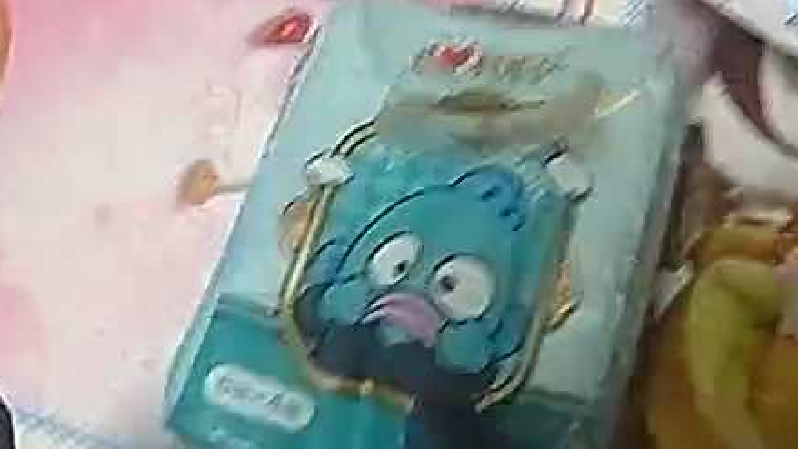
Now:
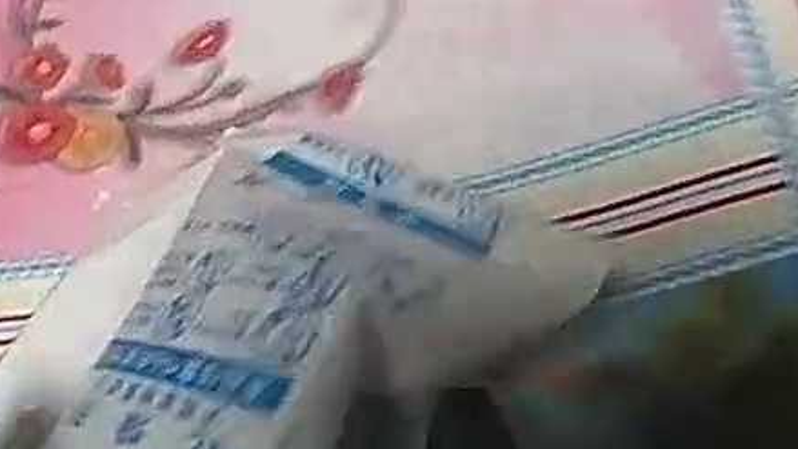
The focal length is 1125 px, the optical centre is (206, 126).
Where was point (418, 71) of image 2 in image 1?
out of view
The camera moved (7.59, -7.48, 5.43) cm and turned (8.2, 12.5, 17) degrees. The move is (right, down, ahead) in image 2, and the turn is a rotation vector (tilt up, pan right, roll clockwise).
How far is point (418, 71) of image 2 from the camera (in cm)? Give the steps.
In image 1: out of view, so can't triangulate
Depth ≈ 15.8 cm
